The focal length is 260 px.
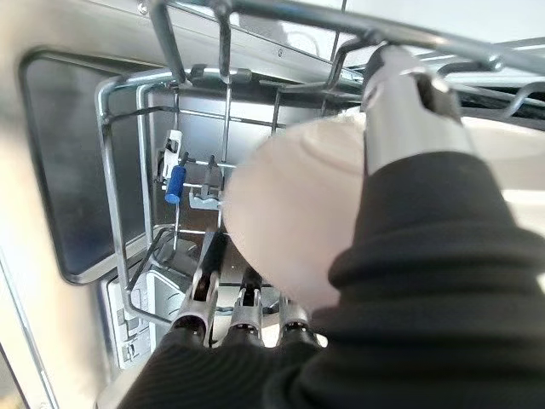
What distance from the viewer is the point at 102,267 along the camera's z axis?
0.770 feet

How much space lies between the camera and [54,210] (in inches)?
7.36

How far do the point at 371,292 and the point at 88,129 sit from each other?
222 millimetres

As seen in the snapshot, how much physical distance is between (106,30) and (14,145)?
3.63 inches

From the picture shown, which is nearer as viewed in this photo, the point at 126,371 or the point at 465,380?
the point at 465,380

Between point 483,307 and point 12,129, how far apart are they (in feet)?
0.73

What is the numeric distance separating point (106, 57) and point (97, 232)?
5.35 inches

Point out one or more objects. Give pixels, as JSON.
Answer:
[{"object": "plate", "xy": [298, 204]}]

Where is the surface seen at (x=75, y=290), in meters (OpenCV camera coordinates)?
(-0.159, 0.069, 0.218)

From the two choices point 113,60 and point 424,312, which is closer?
point 424,312

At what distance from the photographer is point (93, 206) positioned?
21.3cm

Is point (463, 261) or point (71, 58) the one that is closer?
point (463, 261)

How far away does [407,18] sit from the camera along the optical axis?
30.6cm

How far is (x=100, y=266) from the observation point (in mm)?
234

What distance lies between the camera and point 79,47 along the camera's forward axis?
0.16m

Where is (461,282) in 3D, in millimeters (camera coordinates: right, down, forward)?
(34, 13, 45)

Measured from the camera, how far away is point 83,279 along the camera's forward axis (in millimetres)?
222

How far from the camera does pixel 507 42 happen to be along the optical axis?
0.20 m
